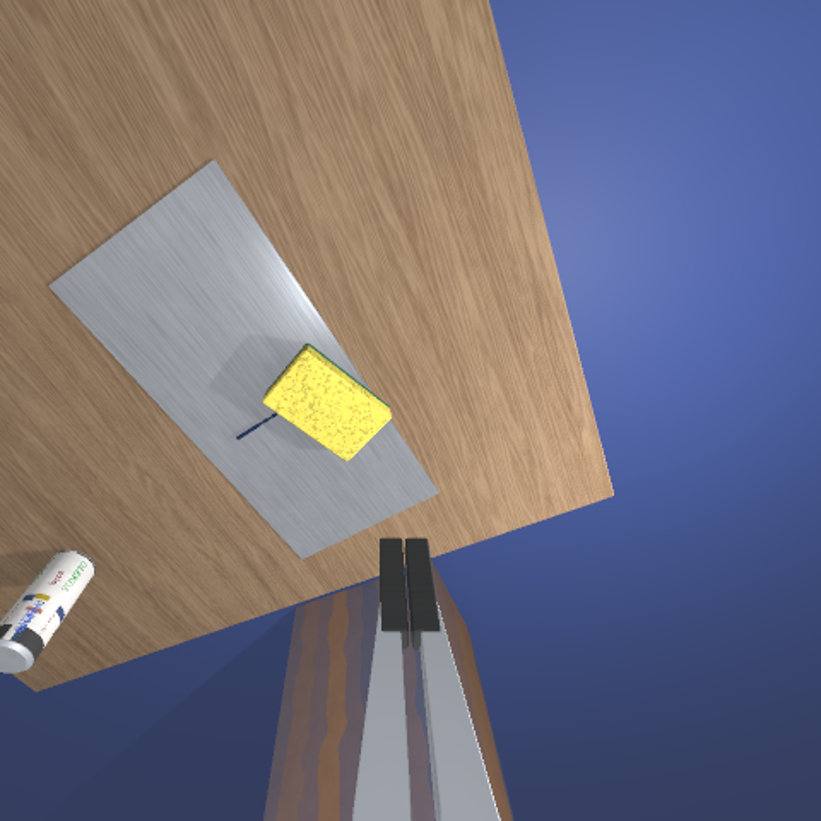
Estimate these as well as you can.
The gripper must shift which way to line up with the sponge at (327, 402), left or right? left
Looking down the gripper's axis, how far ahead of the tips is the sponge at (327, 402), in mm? 296 mm
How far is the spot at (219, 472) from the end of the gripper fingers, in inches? 16.5 in
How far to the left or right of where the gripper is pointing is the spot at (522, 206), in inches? right by 4.8 in
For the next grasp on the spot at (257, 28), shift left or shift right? left
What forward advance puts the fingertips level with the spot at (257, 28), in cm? 31.5 cm
